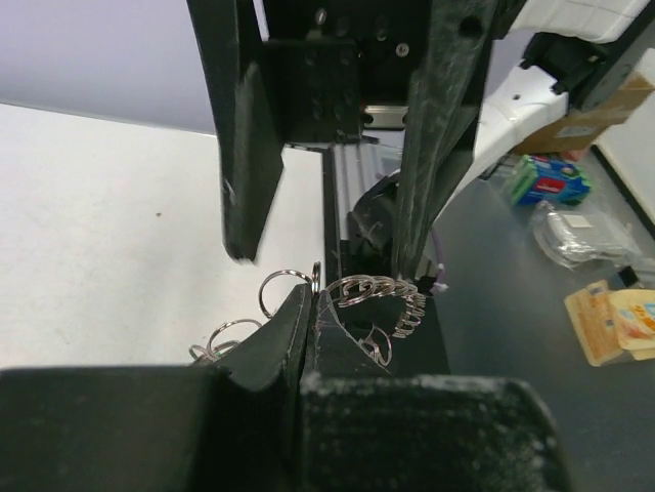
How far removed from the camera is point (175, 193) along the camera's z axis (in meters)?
0.596

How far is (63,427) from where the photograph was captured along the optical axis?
3.1cm

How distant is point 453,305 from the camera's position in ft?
1.914

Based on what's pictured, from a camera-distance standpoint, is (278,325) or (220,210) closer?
(278,325)

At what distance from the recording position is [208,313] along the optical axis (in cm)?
49.3

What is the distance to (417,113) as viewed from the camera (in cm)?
13.2

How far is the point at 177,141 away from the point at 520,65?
1.679 feet

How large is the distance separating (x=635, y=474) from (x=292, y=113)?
0.599 meters

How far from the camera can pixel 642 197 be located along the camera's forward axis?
2275 mm

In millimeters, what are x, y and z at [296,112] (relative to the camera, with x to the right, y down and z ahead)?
(-13, -61, 179)

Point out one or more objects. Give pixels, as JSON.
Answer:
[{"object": "keyring", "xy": [389, 290]}]

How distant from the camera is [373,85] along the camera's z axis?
0.172 meters

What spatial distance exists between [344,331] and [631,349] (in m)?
0.588

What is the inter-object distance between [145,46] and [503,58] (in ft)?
1.919

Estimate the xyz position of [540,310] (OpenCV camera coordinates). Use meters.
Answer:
(0.331, 0.091, 0.614)

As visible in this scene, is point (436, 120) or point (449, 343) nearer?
point (436, 120)

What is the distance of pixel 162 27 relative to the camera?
0.598 metres

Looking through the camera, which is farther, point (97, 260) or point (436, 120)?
point (97, 260)
